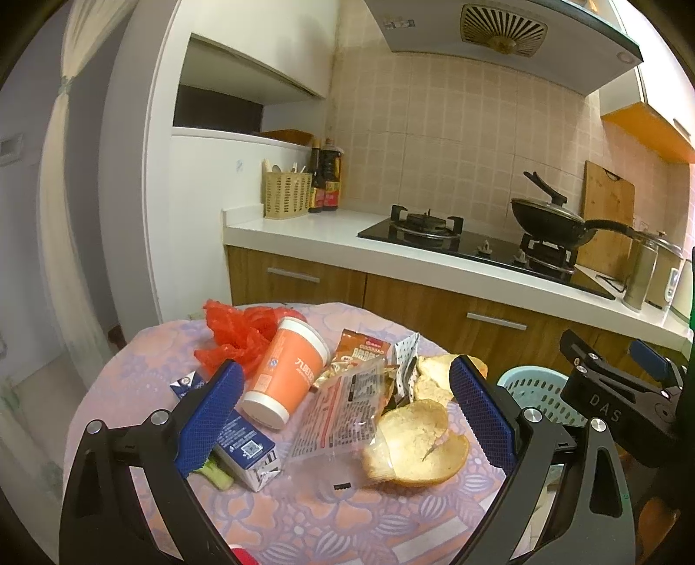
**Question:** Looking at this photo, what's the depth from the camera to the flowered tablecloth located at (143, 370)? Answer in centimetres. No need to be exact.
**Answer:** 29 cm.

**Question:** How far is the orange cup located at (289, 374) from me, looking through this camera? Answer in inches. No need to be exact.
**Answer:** 11 in.

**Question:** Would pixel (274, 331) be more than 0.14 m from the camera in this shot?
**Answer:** Yes.

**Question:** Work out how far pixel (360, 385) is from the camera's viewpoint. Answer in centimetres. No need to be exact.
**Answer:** 26 cm.

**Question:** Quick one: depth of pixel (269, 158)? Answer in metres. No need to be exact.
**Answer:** 0.76 m.

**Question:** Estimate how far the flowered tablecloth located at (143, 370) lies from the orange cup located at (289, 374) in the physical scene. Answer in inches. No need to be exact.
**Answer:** 9 in.

